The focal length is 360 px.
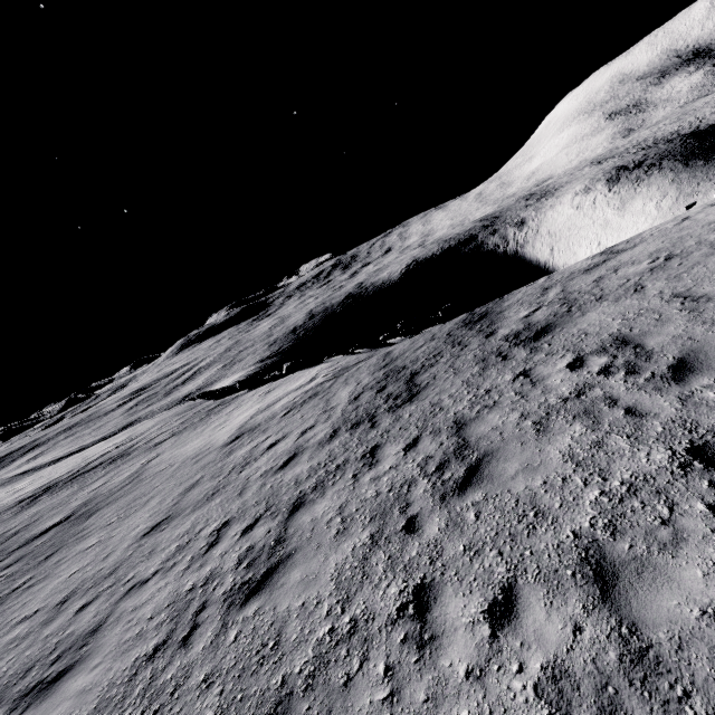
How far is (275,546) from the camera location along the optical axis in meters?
7.05

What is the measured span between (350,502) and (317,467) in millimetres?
2149

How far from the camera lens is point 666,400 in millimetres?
5809

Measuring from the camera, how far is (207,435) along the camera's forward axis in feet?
56.9

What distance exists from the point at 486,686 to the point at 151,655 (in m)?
5.57

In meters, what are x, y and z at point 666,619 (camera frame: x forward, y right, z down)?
(3.36, 2.90, 2.46)

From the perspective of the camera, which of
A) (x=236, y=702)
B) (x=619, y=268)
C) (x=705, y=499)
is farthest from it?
(x=619, y=268)

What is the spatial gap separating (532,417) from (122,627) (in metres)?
8.97

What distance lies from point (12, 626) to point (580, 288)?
60.5 ft

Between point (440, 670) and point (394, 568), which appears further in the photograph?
point (394, 568)

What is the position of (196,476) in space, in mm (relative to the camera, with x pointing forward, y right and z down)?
(12758, -5761, 4246)

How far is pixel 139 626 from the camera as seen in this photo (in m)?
6.77

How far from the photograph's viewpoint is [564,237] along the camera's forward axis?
7562 cm

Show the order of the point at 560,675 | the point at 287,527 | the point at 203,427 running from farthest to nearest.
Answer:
the point at 203,427 > the point at 287,527 > the point at 560,675

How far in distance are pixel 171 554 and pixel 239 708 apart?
5.17 m

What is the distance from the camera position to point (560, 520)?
15.6 ft

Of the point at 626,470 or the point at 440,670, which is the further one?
the point at 626,470

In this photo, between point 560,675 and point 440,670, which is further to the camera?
point 440,670

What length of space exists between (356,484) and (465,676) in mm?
4213

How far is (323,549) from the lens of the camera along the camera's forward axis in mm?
6359

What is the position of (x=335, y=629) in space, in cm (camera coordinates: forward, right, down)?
(483, -29, 368)

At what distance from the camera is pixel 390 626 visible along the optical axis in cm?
452

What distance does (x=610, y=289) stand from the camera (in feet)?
35.4
